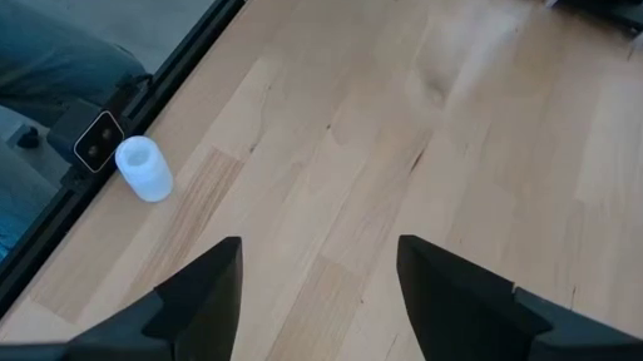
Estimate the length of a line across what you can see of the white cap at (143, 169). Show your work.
Actual span ≈ 3.2 cm
Endpoints: (125, 178), (164, 159)
Span in pixels = sqrt((164 - 125)^2 + (178 - 159)^2) = 43 px
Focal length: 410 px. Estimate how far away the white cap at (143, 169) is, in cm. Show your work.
Distance = focal length * actual span / span in pixels = 410 * 3.2 / 43 = 30.5 cm
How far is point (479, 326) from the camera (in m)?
0.074
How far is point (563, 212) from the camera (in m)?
0.371
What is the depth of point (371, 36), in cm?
43.6
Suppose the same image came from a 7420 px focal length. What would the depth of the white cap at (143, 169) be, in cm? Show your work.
Distance = focal length * actual span / span in pixels = 7420 * 3.2 / 43 = 552.2 cm
